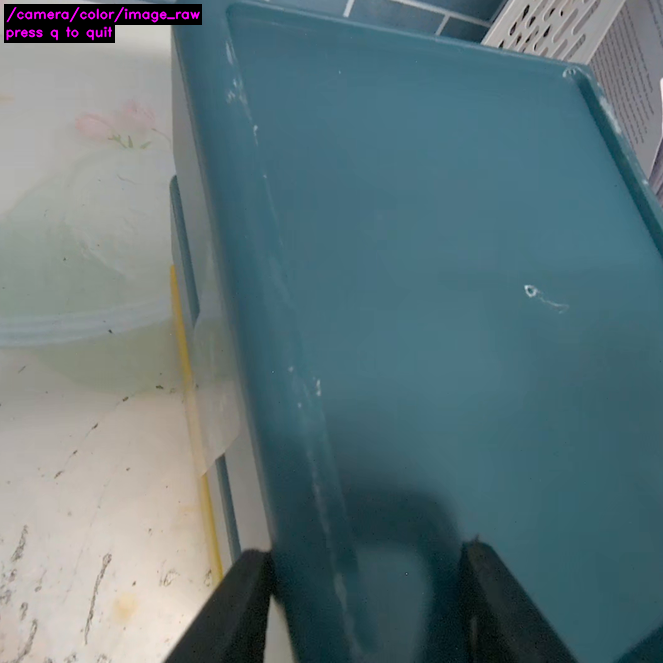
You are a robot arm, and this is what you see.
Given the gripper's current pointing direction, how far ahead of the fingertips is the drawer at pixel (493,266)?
62 mm.
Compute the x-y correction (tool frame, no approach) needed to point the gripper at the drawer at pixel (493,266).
40 mm right / 38 mm up.
